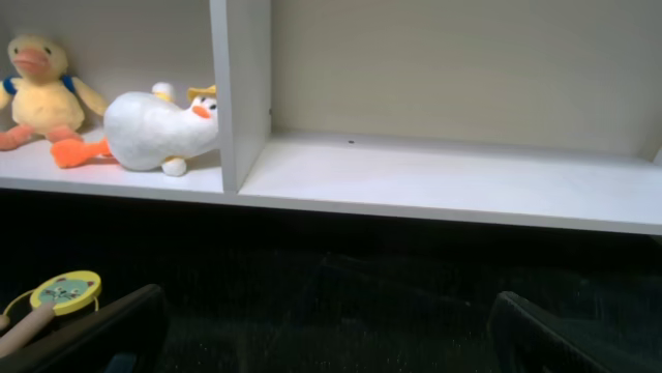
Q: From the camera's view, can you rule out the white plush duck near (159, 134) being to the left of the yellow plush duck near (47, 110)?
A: Yes.
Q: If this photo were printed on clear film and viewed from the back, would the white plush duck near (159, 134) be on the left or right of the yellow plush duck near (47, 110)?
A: Left.
